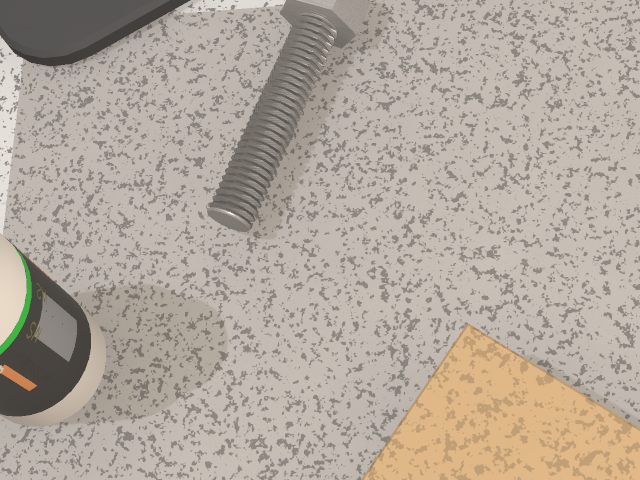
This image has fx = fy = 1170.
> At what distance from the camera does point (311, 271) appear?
381 mm.
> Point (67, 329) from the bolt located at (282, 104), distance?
102 mm.
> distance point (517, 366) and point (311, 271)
88 mm.
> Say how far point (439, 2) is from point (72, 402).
185 mm.
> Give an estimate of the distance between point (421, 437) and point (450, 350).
26 mm.
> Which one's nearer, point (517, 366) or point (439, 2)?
Point (517, 366).
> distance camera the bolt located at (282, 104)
384 mm.
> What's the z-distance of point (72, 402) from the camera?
369 mm.
